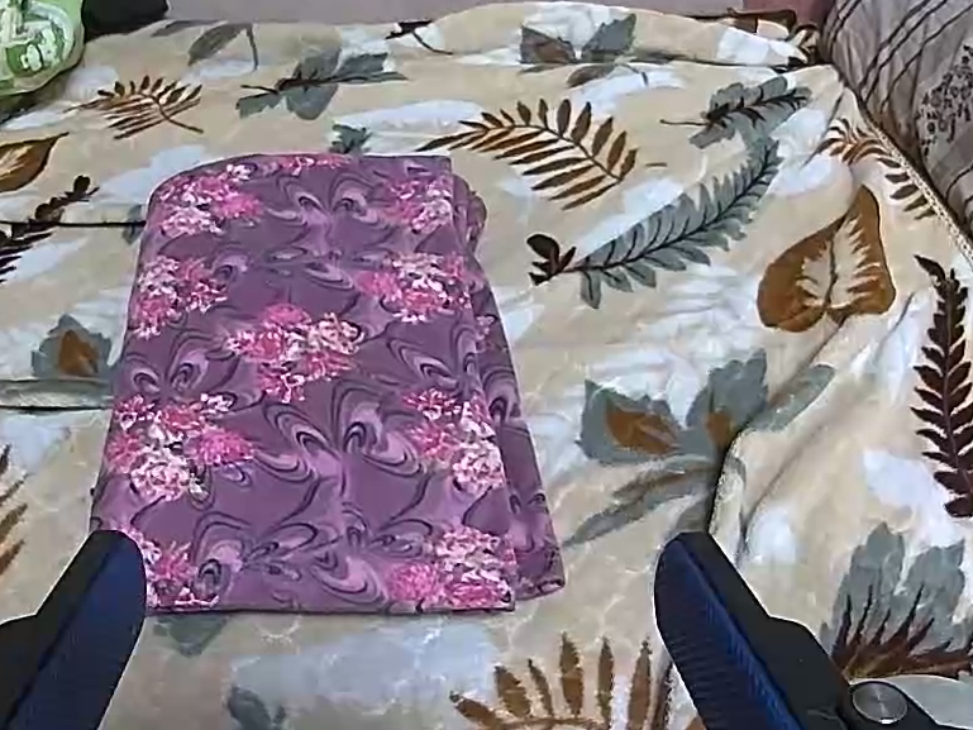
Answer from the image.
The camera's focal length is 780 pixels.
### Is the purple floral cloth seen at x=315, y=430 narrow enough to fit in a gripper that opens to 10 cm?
No.

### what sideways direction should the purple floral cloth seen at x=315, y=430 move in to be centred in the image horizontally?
Right.

